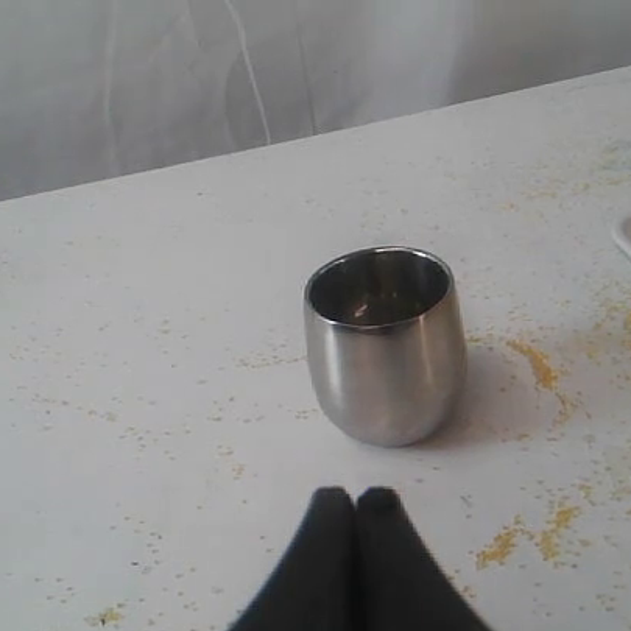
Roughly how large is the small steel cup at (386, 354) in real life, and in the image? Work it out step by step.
Real span ≈ 9.1 cm
Endpoints: (368, 250), (403, 445)
Span in the image = √((403 − 368)² + (445 − 250)²) = 198 px
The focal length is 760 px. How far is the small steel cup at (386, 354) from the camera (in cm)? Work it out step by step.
Distance from the camera = focal length × real span / span in the image = 760 × 9.1 / 198 = 34.9 cm
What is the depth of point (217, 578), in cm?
30.6
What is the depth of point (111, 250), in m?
0.558
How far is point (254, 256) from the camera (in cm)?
52.2
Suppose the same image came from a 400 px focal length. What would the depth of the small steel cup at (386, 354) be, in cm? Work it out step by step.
Distance from the camera = focal length × real span / span in the image = 400 × 9.1 / 198 = 18.4 cm
